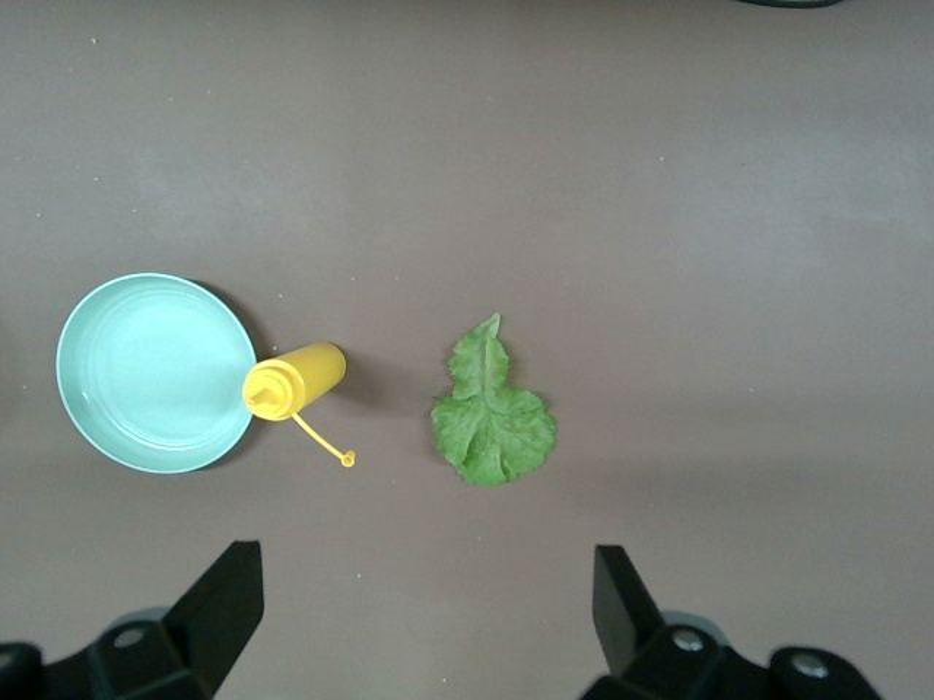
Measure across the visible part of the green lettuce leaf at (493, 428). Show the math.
Actual size ≈ 14.1 cm
Edges: (453, 353), (518, 475)
Apparent size = √((518 - 453)² + (475 - 353)²) = 138 px
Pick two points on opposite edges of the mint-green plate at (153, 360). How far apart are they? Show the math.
Actual size ≈ 19.6 cm
Edges: (147, 470), (162, 274)
Apparent size = √((162 - 147)² + (470 - 274)²) = 197 px
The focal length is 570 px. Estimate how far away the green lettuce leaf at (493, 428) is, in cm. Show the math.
Distance from the camera = focal length · actual size / apparent size = 570 · 14.1 / 138 = 58.2 cm
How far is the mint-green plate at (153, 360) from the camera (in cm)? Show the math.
Distance from the camera = focal length · actual size / apparent size = 570 · 19.6 / 197 = 56.7 cm
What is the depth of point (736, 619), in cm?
59.4
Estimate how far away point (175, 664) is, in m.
0.10
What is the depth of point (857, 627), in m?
0.59
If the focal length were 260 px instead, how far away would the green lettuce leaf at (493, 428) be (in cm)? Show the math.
Distance from the camera = focal length · actual size / apparent size = 260 · 14.1 / 138 = 26.6 cm
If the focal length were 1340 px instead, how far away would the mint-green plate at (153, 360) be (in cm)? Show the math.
Distance from the camera = focal length · actual size / apparent size = 1340 · 19.6 / 197 = 133.3 cm
